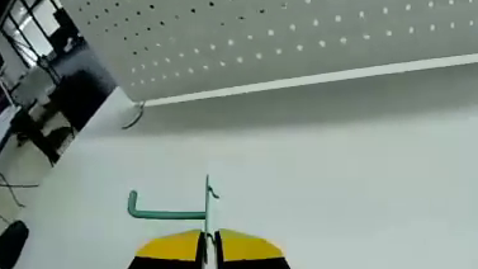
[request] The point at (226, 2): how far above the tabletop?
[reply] It's 4.9 inches up.
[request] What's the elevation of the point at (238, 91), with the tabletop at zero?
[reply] Its height is 0.0 inches.
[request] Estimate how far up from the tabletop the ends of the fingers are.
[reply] I'd estimate 3.2 inches.
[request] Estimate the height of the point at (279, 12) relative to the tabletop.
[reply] Its height is 3.8 inches.
